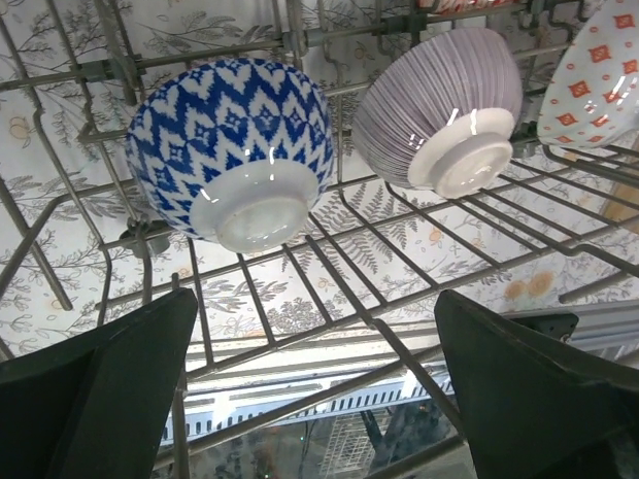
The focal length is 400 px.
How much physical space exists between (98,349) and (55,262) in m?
0.25

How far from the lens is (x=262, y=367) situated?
408 millimetres

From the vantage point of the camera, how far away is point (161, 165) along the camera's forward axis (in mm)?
184

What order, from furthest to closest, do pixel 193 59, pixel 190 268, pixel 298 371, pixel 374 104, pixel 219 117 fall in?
pixel 298 371
pixel 190 268
pixel 193 59
pixel 374 104
pixel 219 117

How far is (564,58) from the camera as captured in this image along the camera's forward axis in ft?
0.85

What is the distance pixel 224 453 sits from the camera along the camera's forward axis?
444 mm

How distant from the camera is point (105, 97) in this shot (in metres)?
0.26

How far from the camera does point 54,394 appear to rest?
0.07m

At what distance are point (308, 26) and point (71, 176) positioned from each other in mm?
195

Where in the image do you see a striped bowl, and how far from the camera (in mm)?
(445, 107), 211 mm

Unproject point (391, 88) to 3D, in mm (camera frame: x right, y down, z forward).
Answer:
(38, -80, 213)

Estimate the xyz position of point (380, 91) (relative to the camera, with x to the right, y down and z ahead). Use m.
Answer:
(0.033, -0.080, 0.216)

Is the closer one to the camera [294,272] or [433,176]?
[433,176]

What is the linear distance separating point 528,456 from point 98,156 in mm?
293

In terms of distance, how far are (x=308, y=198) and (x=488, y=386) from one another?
134 millimetres

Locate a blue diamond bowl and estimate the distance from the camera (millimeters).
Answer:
(230, 147), 179 millimeters

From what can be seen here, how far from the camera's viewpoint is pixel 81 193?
27.1 centimetres

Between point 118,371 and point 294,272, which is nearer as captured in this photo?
point 118,371

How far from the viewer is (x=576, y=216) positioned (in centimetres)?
46.4
